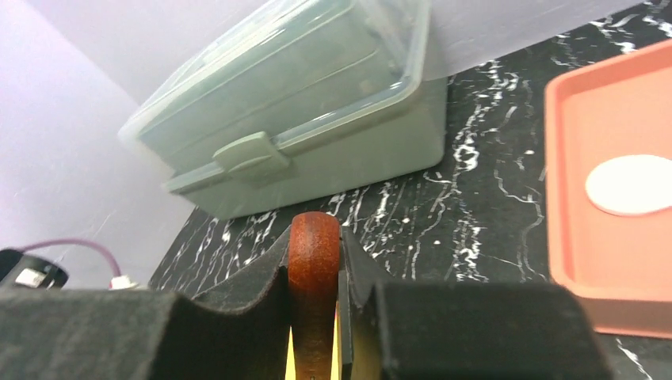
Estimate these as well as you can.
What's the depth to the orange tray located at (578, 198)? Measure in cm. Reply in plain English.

Relative to the camera, the orange tray located at (578, 198) sits at a depth of 25.8 cm.

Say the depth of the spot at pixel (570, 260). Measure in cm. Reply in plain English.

The depth of the spot at pixel (570, 260) is 22.9 cm.

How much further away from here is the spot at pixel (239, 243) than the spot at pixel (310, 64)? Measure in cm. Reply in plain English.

Behind the spot at pixel (310, 64), at a greater camera distance, sits the spot at pixel (239, 243), by 19.1 cm.

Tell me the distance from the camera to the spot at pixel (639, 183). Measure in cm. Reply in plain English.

Along the camera's viewing axis, the spot at pixel (639, 183) is 23.7 cm out.

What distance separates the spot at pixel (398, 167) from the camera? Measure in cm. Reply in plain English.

The camera is separated from the spot at pixel (398, 167) by 39.3 cm.

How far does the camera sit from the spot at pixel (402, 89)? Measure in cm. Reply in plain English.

The spot at pixel (402, 89) has a depth from the camera of 31.1 cm.

